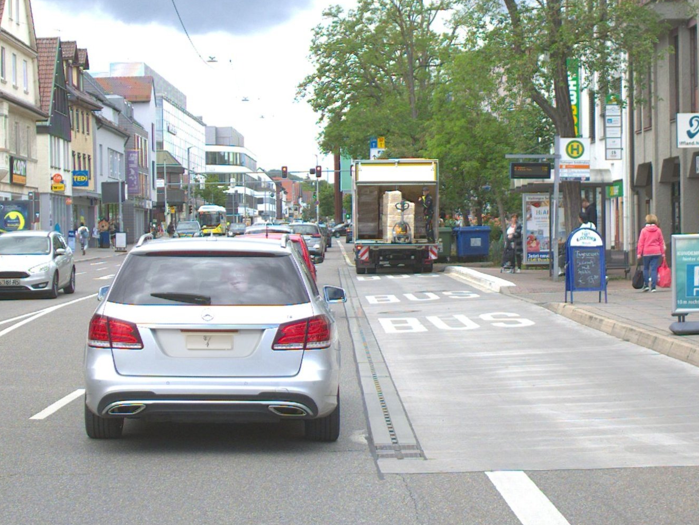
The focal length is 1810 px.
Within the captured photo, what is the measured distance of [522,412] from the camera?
1526 centimetres

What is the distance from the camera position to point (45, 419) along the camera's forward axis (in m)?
14.6

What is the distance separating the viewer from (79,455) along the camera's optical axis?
12247 mm

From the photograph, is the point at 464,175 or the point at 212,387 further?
the point at 464,175

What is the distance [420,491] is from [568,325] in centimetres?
1601

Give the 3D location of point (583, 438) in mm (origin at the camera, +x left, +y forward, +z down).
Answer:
(-1725, 13468, 1290)

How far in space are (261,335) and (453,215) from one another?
4846cm

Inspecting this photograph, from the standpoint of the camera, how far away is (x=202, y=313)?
38.9 ft

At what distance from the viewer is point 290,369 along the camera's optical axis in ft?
38.9

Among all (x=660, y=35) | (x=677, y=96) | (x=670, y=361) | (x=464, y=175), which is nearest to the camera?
(x=670, y=361)

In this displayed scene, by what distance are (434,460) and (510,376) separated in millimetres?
6430

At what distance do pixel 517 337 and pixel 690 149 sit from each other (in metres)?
25.1

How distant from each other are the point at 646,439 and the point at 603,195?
119ft

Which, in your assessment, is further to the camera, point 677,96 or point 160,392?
point 677,96

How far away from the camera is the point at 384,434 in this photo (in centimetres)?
1391

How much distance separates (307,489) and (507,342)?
508 inches

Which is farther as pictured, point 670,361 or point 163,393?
point 670,361

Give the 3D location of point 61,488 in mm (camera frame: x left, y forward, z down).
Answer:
(1706, 10711, 1327)

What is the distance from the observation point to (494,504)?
10.2 metres

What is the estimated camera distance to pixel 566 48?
4069 cm

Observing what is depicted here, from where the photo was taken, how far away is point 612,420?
14.5m

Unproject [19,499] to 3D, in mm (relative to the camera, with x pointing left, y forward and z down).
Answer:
(1850, 10134, 1322)

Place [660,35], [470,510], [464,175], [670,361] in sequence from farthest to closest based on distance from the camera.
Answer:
[464,175] → [660,35] → [670,361] → [470,510]
